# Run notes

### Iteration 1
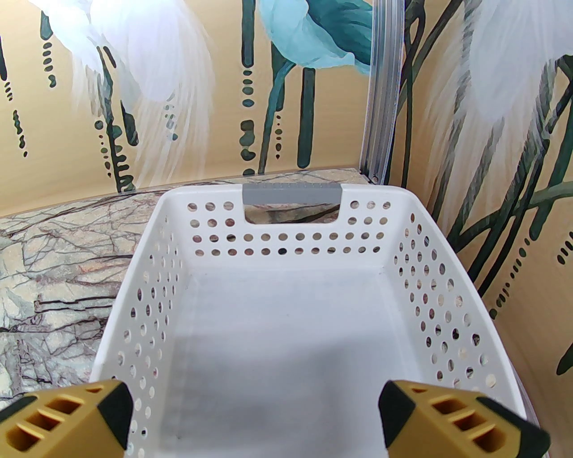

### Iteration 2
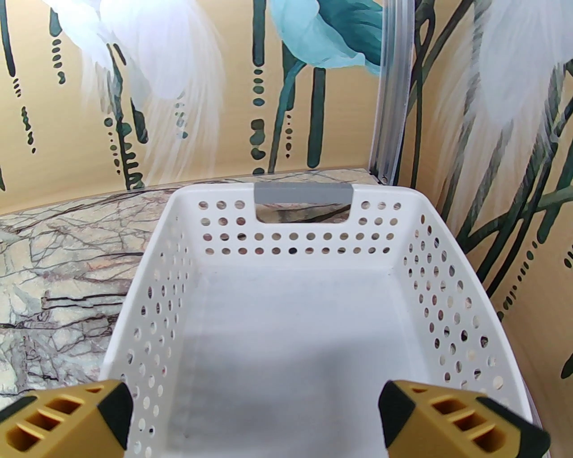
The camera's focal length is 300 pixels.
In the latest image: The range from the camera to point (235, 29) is 32.4 cm.
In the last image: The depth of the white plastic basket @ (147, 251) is 17.7 cm.
